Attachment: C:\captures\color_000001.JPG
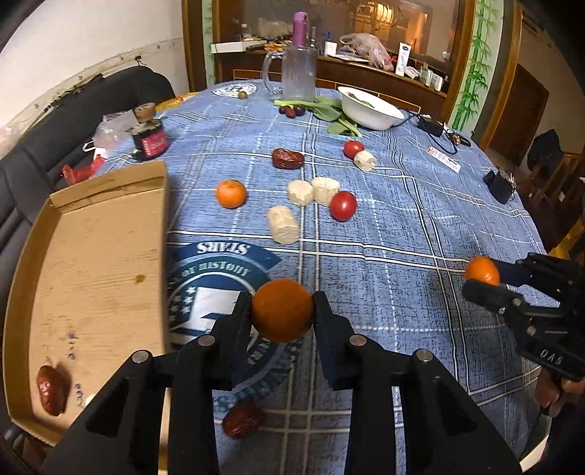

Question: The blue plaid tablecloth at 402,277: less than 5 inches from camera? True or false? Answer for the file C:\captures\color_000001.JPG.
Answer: False

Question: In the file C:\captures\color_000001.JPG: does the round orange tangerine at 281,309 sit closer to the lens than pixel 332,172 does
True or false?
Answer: True

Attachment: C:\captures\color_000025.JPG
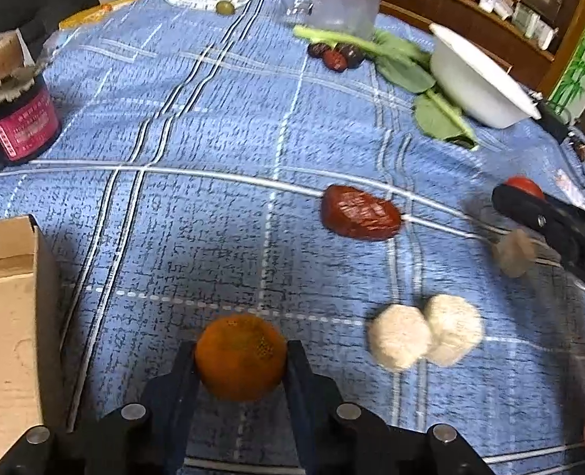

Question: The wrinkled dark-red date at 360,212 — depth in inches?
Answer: 6.3 inches

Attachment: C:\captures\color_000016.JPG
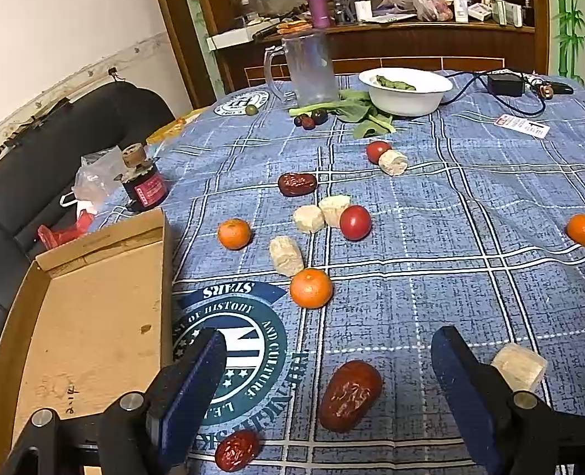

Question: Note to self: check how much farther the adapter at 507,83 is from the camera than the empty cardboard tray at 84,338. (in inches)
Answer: 8.6 inches

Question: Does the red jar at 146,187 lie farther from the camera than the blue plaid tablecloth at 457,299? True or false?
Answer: True

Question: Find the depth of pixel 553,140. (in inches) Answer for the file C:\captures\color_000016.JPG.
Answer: 14.5 inches

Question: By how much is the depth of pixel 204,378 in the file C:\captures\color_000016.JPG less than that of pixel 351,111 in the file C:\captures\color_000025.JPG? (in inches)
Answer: 5.8 inches

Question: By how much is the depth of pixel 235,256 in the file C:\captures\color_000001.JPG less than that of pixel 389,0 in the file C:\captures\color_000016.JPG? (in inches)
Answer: 29.5 inches

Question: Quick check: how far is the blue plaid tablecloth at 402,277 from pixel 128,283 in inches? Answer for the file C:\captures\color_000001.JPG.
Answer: 10.3 inches

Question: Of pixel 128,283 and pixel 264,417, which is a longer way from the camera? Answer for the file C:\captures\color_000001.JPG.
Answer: Pixel 128,283

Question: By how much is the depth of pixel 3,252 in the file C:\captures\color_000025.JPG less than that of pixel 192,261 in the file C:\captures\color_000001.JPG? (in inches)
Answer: 3.8 inches

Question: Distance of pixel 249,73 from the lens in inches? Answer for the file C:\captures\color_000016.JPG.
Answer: 50.7 inches

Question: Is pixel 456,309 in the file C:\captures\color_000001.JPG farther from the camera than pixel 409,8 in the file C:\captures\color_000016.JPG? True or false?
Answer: False

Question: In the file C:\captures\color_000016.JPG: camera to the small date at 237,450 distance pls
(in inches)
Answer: 7.0 inches

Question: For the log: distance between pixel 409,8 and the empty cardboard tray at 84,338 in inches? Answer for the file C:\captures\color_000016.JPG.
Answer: 47.4 inches

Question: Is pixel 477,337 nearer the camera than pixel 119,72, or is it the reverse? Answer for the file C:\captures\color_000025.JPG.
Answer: Pixel 477,337

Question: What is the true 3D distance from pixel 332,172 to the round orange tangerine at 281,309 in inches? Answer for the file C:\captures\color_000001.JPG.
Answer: 9.1 inches

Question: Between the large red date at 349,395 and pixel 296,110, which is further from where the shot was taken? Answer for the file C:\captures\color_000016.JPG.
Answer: Pixel 296,110

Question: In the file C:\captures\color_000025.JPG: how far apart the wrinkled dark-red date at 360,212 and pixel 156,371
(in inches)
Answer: 4.7 inches

